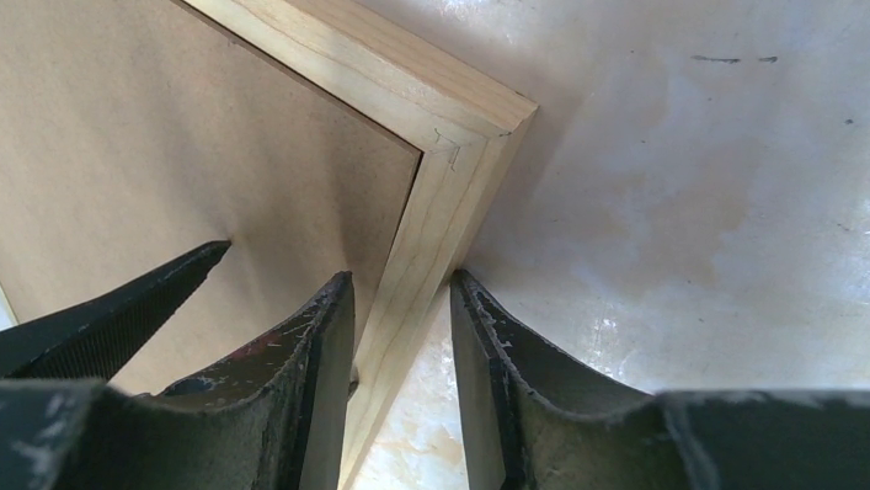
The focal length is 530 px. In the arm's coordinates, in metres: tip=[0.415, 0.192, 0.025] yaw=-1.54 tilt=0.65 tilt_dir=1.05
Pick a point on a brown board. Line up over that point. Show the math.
Brown board: pixel (147, 143)
Where the gripper would land: (403, 281)
Error right in the image ≈ -0.108 m
Error up in the image ≈ 0.015 m
Image right, in the arm's axes = (cos(yaw), sin(yaw)) = (cos(-1.54), sin(-1.54)) = (0.031, -1.000)
Image up, in the arm's axes = (-sin(yaw), cos(yaw)) = (1.000, 0.031)
Move = error right * image right + error up * image up = -0.108 * (0.031, -1.000) + 0.015 * (1.000, 0.031) = (0.012, 0.108) m
Target = tip + move = (0.415, 0.192) + (0.012, 0.108) = (0.427, 0.300) m
Length of the move = sqrt(0.012^2 + 0.108^2) = 0.109 m
Lined up already (within 0.02 m)? 0.109 >= 0.02, so no
